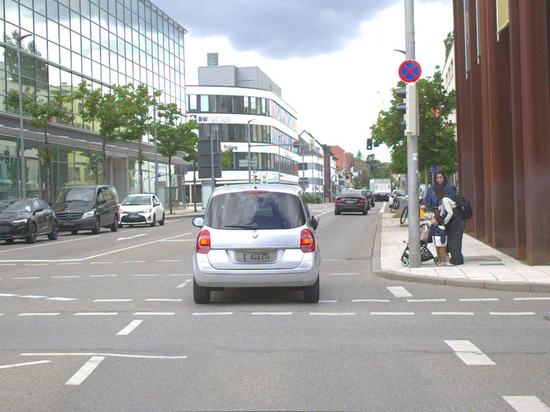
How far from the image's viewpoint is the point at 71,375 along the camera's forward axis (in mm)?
9536

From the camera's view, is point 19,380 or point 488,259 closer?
point 19,380

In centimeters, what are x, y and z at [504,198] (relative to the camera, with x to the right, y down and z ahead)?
(497, -17, 2555)

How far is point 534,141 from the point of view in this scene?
70.7 ft

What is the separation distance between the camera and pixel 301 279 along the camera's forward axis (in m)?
14.5

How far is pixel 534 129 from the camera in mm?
21581

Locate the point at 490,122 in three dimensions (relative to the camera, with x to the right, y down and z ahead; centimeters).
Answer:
(545, -211, 2981)

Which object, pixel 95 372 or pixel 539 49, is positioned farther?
pixel 539 49

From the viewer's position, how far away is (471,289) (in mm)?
17060

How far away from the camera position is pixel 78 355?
1073 cm

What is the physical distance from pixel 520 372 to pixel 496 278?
791cm

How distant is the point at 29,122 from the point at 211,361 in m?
51.7

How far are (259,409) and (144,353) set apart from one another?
296cm

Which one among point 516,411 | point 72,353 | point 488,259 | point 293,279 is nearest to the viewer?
point 516,411

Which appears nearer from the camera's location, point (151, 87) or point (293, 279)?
point (293, 279)

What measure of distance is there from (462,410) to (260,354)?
2899 mm

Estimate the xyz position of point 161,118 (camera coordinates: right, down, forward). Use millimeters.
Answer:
(-6998, -5374, 72381)

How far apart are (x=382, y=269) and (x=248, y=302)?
19.9 feet

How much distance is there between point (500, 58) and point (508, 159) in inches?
85.8

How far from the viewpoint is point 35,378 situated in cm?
948

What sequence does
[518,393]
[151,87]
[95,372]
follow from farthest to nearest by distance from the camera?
[151,87]
[95,372]
[518,393]

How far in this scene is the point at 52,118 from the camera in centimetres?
5172

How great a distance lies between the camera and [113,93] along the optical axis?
6078cm
